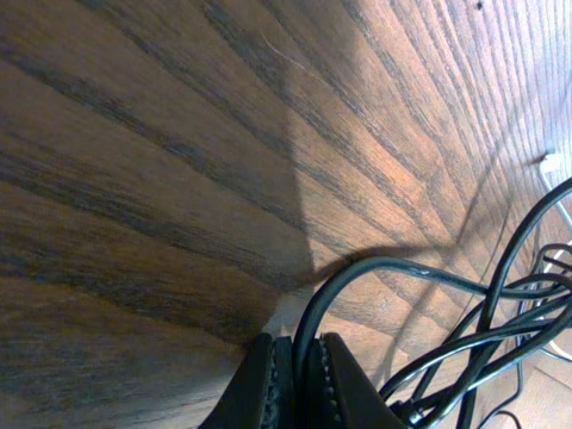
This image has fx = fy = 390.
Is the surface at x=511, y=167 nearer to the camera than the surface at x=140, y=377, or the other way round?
the surface at x=140, y=377
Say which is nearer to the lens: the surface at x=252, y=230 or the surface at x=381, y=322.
the surface at x=252, y=230
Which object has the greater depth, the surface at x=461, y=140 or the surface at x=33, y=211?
the surface at x=461, y=140
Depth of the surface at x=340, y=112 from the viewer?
roughly 8.3 cm
